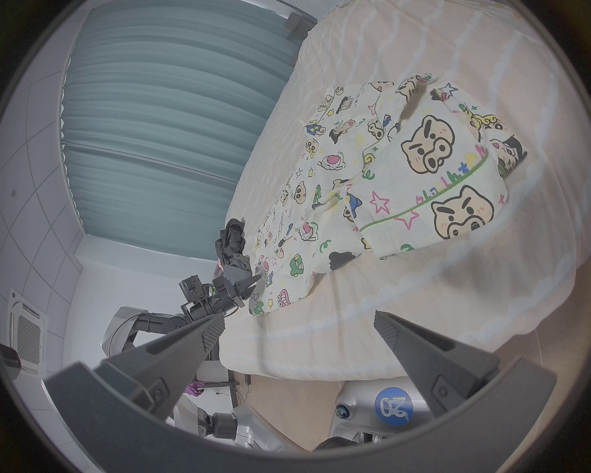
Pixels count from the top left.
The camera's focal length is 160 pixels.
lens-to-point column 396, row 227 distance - 14 cm.
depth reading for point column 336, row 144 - 27 cm.
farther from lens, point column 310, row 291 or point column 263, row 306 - Point column 263, row 306.
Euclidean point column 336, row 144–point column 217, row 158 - 161 cm.
